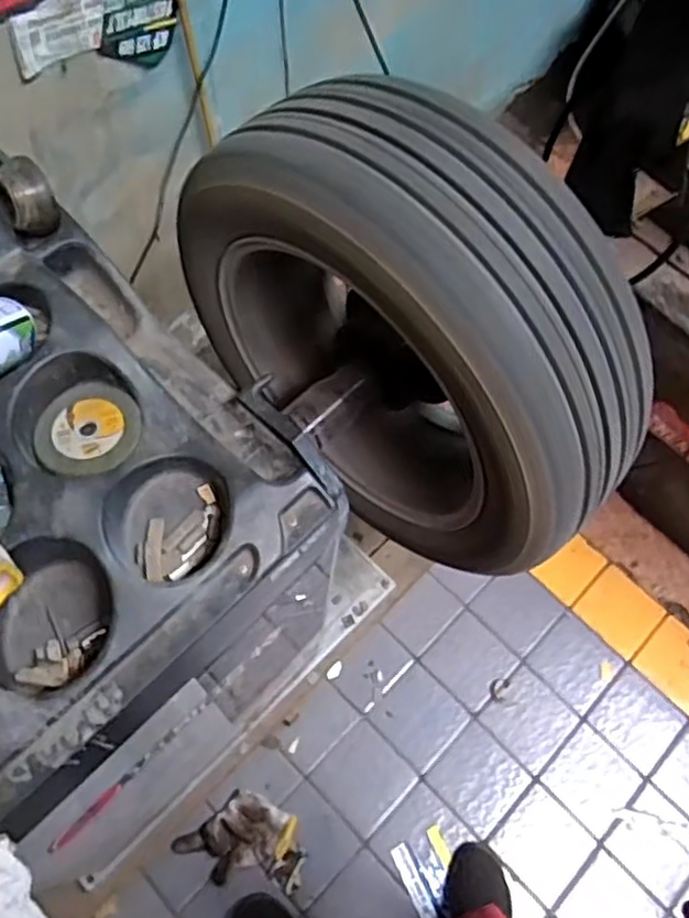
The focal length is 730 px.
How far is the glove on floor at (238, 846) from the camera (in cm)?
129.7
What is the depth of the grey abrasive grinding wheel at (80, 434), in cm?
67.2
